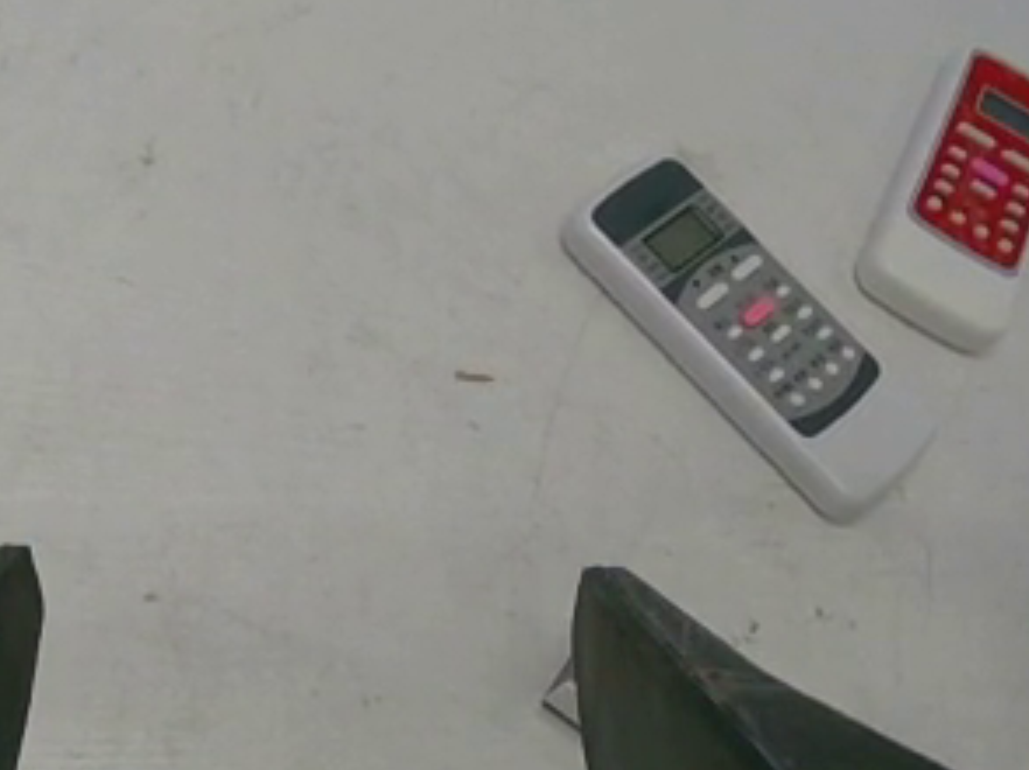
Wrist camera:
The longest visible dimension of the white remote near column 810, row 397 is 128 millimeters.
